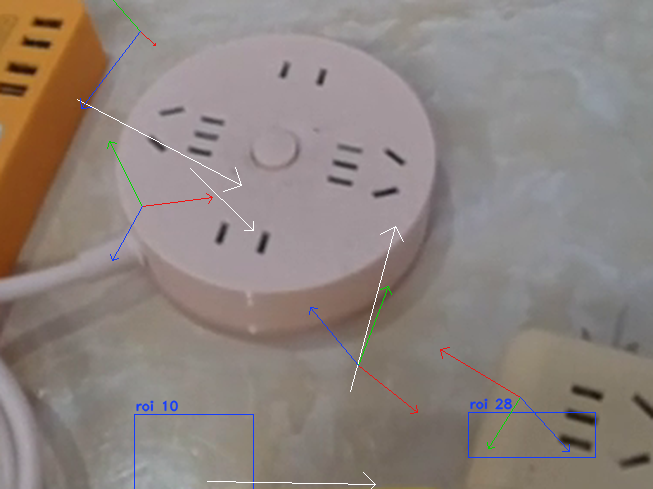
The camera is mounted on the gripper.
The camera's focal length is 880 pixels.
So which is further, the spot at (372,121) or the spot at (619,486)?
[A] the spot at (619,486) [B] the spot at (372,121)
[B] the spot at (372,121)
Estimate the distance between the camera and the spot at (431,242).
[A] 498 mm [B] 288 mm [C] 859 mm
[B] 288 mm
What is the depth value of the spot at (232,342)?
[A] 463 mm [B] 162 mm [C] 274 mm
[C] 274 mm
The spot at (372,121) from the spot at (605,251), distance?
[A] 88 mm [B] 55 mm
[A] 88 mm
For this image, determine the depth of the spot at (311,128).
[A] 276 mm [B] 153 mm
[A] 276 mm
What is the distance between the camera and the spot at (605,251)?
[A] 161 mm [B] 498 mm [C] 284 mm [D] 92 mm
[C] 284 mm
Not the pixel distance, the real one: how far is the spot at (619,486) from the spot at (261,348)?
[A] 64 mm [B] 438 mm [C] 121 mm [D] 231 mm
[C] 121 mm
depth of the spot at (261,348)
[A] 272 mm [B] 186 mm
[A] 272 mm
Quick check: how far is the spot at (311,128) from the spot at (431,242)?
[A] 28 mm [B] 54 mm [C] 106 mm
[B] 54 mm
